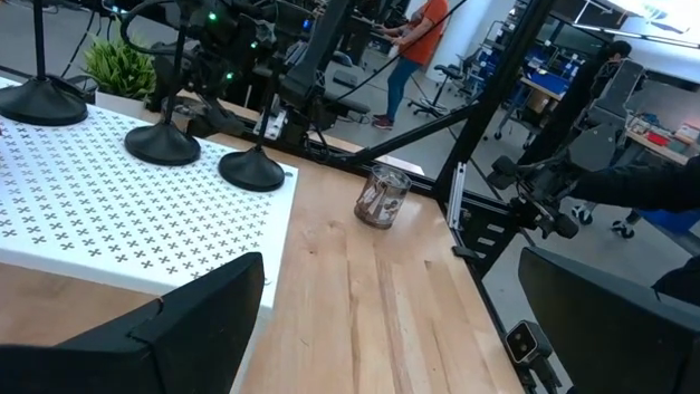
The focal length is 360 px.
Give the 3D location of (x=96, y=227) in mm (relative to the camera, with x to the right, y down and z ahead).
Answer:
(-176, 21, 252)

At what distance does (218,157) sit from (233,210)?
0.091 metres

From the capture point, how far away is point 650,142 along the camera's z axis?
133.00 inches

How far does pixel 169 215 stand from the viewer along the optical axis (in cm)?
28.7

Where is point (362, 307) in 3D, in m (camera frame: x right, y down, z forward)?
(0.016, 0.144, 0.470)

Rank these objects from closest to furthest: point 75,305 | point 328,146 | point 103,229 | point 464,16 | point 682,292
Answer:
point 103,229 → point 75,305 → point 682,292 → point 328,146 → point 464,16

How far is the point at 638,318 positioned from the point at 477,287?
1.881ft

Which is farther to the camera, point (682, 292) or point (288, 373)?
point (682, 292)

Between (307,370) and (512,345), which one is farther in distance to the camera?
(512,345)

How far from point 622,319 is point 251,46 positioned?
55.3 cm

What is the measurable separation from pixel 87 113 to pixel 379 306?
398mm

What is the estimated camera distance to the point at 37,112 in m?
0.321

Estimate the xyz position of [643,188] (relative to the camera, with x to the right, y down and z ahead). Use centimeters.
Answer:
(50.0, -1.5, 60.1)

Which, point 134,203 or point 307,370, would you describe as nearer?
point 134,203

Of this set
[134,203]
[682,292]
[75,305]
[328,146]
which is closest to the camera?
[134,203]

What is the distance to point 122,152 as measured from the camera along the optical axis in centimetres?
33.5

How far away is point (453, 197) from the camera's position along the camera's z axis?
78.5 centimetres

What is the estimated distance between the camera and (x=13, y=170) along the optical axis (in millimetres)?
268

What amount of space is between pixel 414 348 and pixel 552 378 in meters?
0.172

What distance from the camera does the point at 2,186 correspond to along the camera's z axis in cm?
25.2

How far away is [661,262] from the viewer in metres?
3.293

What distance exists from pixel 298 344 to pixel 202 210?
0.183m

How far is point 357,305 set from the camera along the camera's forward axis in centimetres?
47.1
